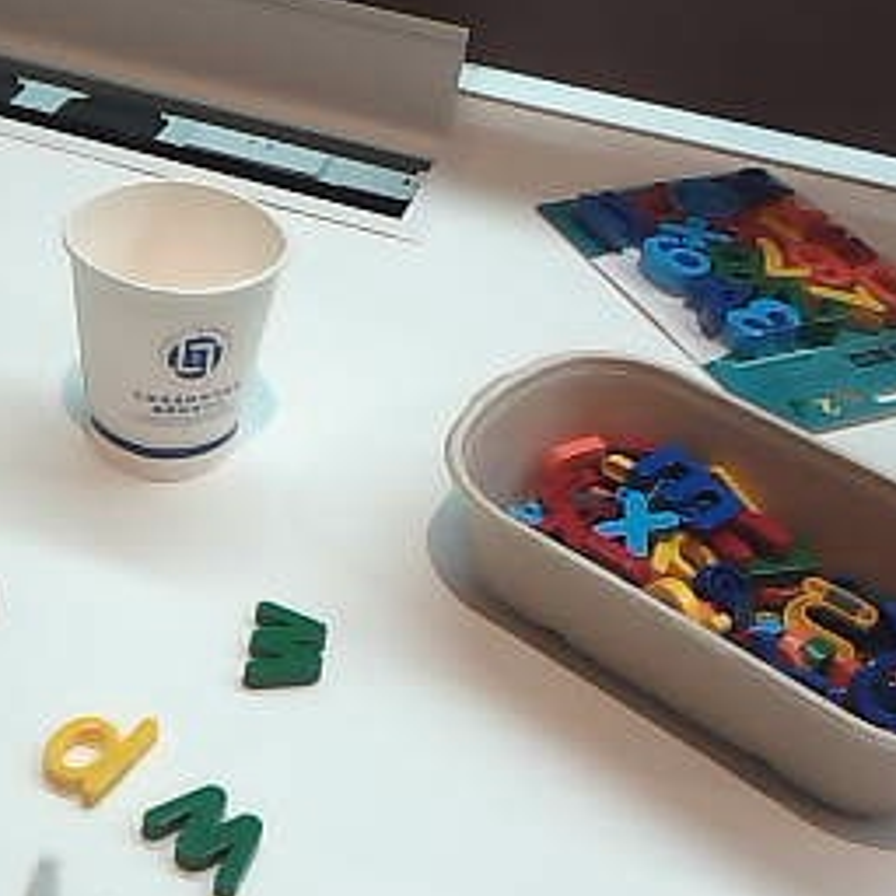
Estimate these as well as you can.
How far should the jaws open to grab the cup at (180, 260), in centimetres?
6.0 cm
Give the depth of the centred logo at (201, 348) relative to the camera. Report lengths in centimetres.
51.3 cm
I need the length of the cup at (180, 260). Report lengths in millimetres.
102 mm
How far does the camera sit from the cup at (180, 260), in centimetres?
55.7 cm
